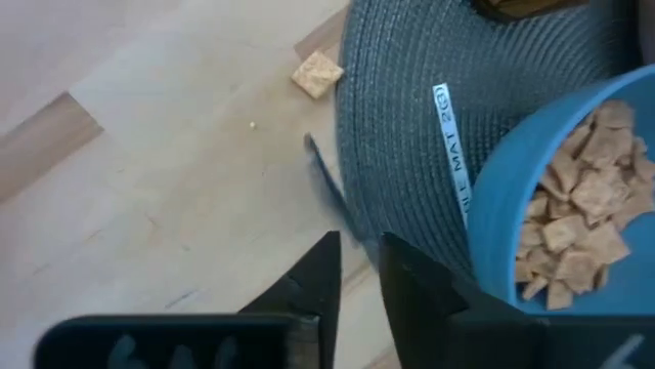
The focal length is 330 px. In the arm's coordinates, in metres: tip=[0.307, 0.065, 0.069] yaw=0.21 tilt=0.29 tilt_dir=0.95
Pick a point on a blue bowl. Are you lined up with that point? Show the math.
Blue bowl: pixel (515, 165)
Going straight down, the gripper lands at: (319, 201)
Offset right in the image: about 0.070 m
Offset up in the image: about 0.024 m
Image right, in the arm's axes = (cos(yaw), sin(yaw)) = (cos(0.21), sin(0.21)) = (0.978, 0.208)
Image up, in the arm's axes = (-sin(yaw), cos(yaw)) = (-0.208, 0.978)
Move = offset right * image right + offset up * image up = 0.070 * (0.978, 0.208) + 0.024 * (-0.208, 0.978) = (0.063, 0.038) m
Goal = tip + move = (0.307, 0.065) + (0.063, 0.038) = (0.370, 0.103) m
Length of the move = sqrt(0.063^2 + 0.038^2) = 0.074 m
Lined up (within 0.02 m)? 0.074 >= 0.02, so no
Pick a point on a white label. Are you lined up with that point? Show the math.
White label: pixel (440, 90)
Going straight down, the gripper lands at: (319, 201)
Offset right in the image: about 0.067 m
Offset up in the image: about 0.060 m
Image right, in the arm's axes = (cos(yaw), sin(yaw)) = (cos(0.21), sin(0.21)) = (0.978, 0.208)
Image up, in the arm's axes = (-sin(yaw), cos(yaw)) = (-0.208, 0.978)
Move = offset right * image right + offset up * image up = 0.067 * (0.978, 0.208) + 0.060 * (-0.208, 0.978) = (0.053, 0.073) m
Goal = tip + move = (0.307, 0.065) + (0.053, 0.073) = (0.360, 0.138) m
Length of the move = sqrt(0.053^2 + 0.073^2) = 0.090 m
Lined up (within 0.02 m)? 0.090 >= 0.02, so no
